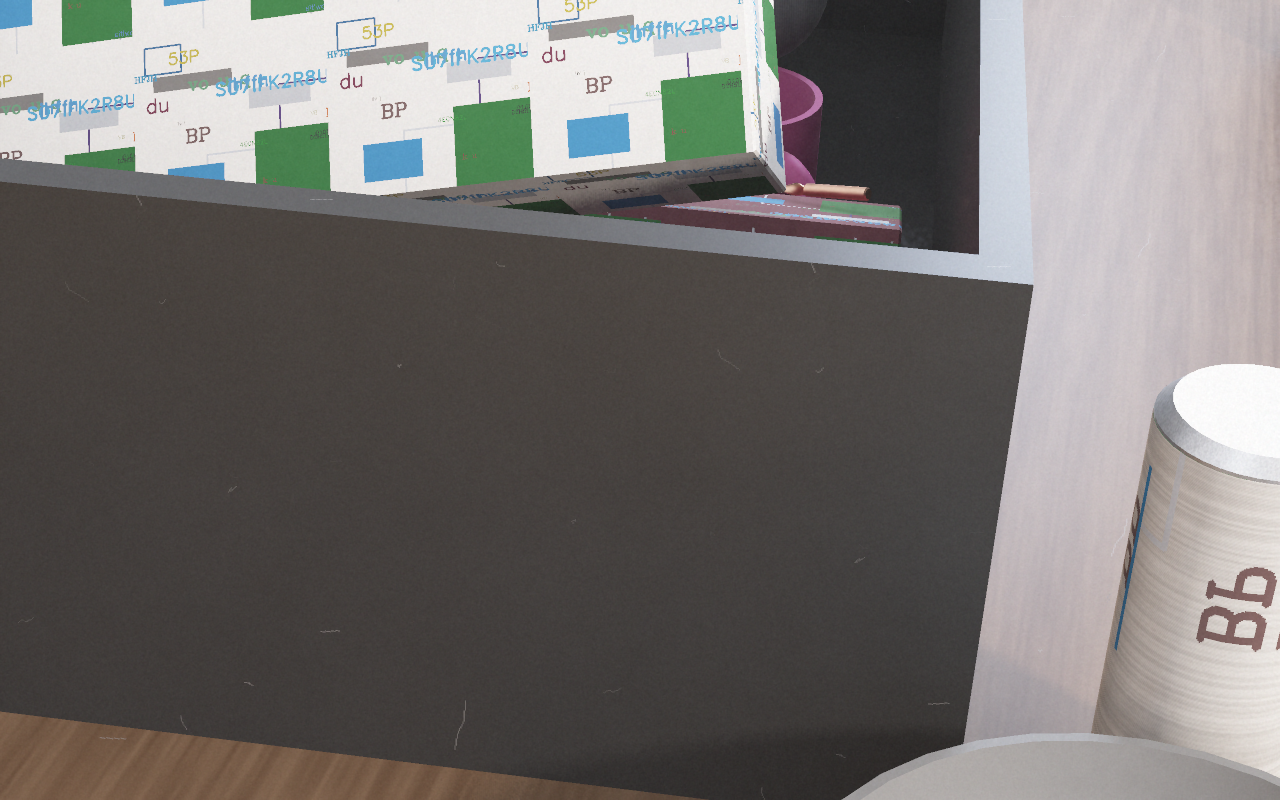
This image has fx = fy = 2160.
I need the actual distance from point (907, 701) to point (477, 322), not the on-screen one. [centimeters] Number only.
15.5
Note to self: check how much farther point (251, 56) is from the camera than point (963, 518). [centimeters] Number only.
12.9
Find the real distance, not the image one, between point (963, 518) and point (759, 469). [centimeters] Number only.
5.3
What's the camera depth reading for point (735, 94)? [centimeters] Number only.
63.3
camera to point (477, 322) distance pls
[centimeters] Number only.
53.3
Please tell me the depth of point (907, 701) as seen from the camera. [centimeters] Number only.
57.4
